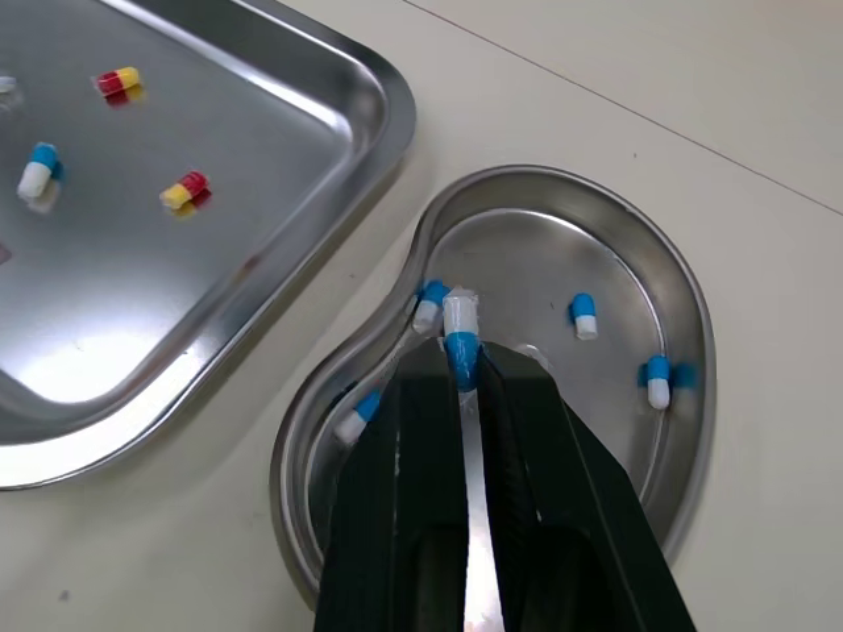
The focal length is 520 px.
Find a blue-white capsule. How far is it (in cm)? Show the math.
Pixel: (584, 312)
Edge pixels: (581, 293), (586, 339)
Size in the image = sqrt((586 - 581)^2 + (339 - 293)^2) = 46 px
Physical size: about 1.8 cm
Depth = focal length * physical size / size in the image = 520 * 1.8 / 46 = 20.3 cm
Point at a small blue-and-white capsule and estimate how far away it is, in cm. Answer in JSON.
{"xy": [656, 365], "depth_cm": 18.2}
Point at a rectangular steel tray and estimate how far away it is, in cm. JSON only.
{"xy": [127, 295], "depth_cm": 17.8}
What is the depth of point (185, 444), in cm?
15.6
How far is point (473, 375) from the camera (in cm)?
9.6
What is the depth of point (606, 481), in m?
0.064
